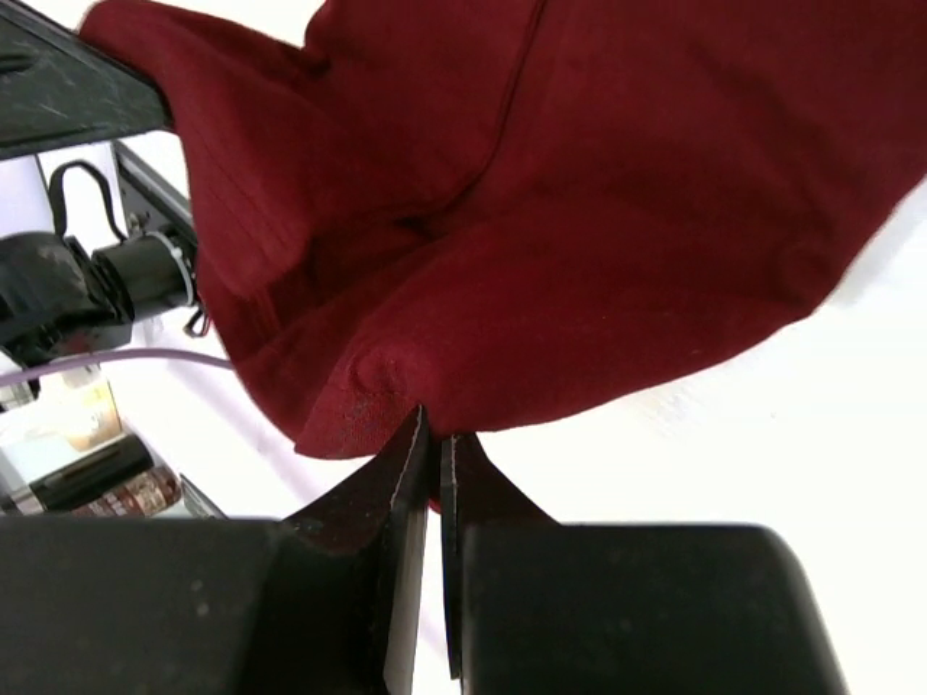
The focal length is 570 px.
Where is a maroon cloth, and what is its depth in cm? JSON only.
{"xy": [500, 213], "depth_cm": 22.7}
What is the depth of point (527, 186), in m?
0.218
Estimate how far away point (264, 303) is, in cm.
18.8
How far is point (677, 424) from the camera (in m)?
0.233
